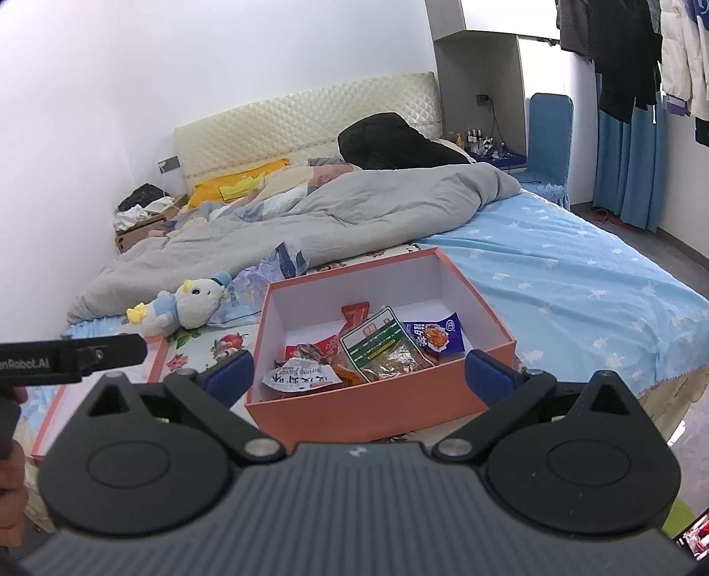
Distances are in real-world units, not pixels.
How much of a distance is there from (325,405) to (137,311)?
584 millimetres

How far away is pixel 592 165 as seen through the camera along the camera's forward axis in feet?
6.291

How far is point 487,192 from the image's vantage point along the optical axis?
1011 mm

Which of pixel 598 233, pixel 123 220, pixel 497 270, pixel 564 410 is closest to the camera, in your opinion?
pixel 564 410

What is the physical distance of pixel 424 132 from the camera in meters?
2.076

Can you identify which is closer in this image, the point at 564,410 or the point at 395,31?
the point at 564,410

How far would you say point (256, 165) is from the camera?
200.5 centimetres

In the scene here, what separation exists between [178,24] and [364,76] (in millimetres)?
1426

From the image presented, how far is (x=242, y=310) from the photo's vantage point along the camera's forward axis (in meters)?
0.716

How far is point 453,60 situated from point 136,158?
2.383 m

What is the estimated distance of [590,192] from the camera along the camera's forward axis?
2029 mm

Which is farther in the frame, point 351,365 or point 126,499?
point 351,365

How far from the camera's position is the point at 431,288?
663 millimetres

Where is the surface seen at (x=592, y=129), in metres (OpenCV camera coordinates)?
(1.679, -1.050, 1.773)

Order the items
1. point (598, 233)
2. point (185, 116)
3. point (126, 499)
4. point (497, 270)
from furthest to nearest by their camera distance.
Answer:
1. point (185, 116)
2. point (598, 233)
3. point (497, 270)
4. point (126, 499)

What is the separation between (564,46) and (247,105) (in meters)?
1.870

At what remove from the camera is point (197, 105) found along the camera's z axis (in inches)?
73.17

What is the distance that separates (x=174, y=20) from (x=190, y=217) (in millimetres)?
1633

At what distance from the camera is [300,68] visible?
1.860 m

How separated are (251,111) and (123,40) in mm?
1317

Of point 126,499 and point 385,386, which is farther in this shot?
point 385,386

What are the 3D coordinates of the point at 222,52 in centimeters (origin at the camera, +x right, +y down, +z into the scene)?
(-93.2, -149.9, 171.8)

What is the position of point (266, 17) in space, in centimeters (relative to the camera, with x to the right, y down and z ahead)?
(-63.2, -173.1, 164.9)
